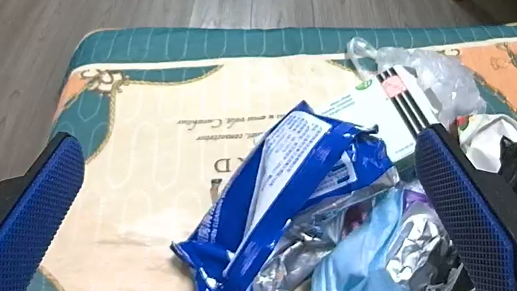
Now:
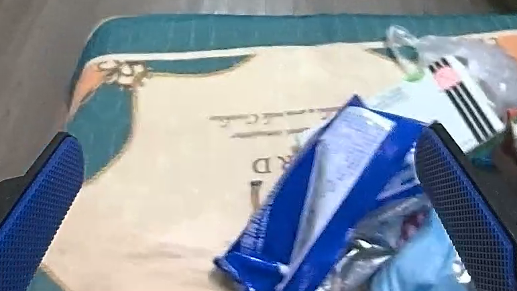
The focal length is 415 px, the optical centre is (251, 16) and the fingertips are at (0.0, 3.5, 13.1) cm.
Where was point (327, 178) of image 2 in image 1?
[268, 173]
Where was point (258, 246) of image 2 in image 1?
[212, 236]
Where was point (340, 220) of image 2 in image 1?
[277, 212]
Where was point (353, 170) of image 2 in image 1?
[290, 167]
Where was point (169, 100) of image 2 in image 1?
[143, 105]
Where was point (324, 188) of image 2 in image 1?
[265, 183]
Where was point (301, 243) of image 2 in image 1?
[246, 233]
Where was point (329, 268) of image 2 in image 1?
[272, 257]
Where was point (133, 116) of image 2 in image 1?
[110, 119]
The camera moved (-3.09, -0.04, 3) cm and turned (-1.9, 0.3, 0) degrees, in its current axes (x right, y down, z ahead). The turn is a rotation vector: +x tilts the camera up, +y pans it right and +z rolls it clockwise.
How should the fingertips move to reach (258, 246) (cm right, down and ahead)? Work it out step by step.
In image 1: (212, 236)
Lens distortion: too large to triangulate
Depth by eye ≈ 21.3 cm
Right of the camera ≈ 0.4 cm
Down from the camera ≈ 13.3 cm
From the fingertips = (right, down, depth) - fingertips = (0.4, 13.3, 21.3) - (0.0, 3.5, 13.1) = (0.4, 9.8, 8.2) cm
Is that point where the fingertips would close? no
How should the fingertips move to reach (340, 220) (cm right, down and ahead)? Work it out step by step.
In image 1: (277, 212)
Lens distortion: too large to triangulate
Depth by eye ≈ 18.5 cm
Right of the camera ≈ 4.5 cm
Down from the camera ≈ 10.1 cm
From the fingertips = (right, down, depth) - fingertips = (4.5, 10.1, 18.5) - (0.0, 3.5, 13.1) = (4.5, 6.6, 5.4) cm
Is that point where the fingertips would close? no
